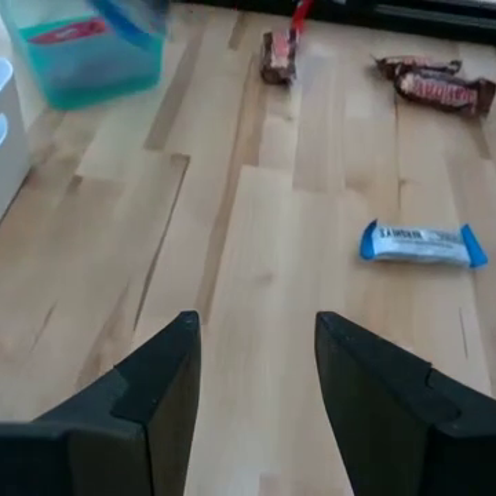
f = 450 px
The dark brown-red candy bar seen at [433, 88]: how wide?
That'd be about 35mm.
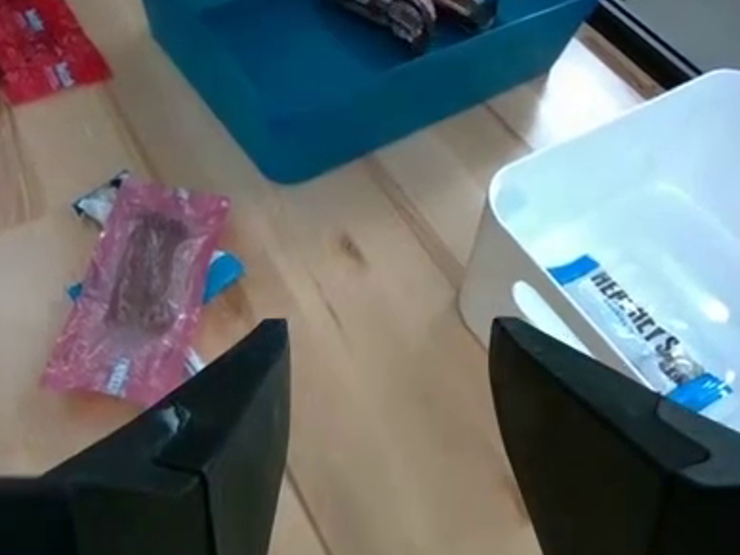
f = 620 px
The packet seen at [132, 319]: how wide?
That'd be about 52mm.
